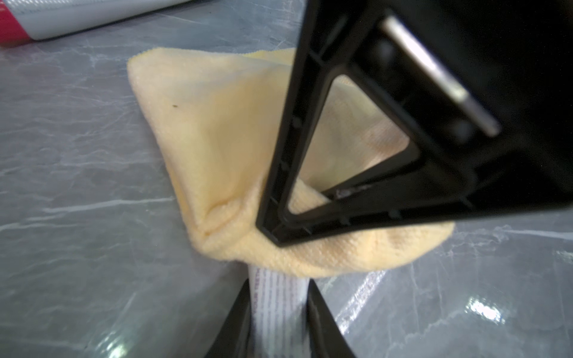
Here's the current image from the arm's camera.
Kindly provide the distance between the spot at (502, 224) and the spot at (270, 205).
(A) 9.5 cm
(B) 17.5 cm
B
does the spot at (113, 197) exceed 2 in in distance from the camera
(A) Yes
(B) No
A
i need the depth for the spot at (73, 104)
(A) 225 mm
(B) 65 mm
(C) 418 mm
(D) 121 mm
D
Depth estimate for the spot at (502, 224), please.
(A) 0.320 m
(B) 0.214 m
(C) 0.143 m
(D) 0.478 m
C
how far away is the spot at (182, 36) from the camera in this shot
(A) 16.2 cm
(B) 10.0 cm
A
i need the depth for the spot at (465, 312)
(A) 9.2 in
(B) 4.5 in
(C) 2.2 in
B
